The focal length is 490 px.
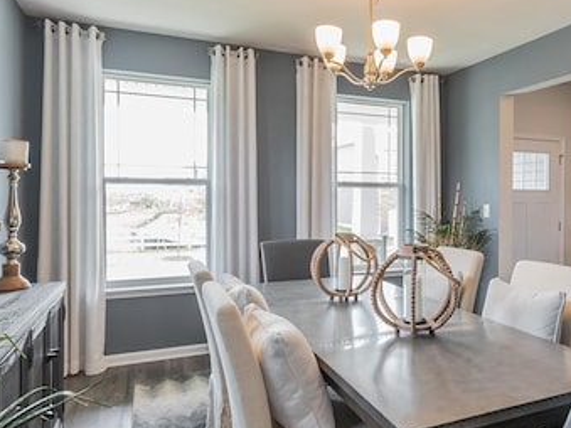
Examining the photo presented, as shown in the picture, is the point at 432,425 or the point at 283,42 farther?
the point at 283,42

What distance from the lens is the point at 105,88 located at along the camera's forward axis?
4.21 m

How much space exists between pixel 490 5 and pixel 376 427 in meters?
2.94

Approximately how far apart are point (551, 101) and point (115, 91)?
14.6ft

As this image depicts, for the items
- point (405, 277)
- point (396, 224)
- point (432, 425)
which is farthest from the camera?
point (396, 224)

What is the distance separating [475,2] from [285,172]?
2.18 meters

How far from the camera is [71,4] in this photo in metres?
3.64

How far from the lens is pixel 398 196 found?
4.94 metres

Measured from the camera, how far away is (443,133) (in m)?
5.00

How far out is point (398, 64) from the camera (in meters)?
4.69

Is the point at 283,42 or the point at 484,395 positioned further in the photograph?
the point at 283,42

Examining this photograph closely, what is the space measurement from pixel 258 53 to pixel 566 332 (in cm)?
346

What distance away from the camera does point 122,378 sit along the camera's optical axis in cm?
388

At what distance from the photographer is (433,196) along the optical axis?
483 centimetres

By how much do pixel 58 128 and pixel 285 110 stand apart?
1.78 meters

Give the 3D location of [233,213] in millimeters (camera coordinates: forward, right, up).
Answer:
(4256, -408, 12)

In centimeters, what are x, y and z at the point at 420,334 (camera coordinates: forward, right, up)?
(197, 57, -50)

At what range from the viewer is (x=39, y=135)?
159 inches

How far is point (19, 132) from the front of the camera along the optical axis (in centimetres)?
389

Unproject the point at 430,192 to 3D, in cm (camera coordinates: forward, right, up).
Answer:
(482, 150, 22)

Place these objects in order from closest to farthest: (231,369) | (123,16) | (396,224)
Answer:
(231,369), (123,16), (396,224)

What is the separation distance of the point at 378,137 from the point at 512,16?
1.89 m

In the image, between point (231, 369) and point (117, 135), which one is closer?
point (231, 369)
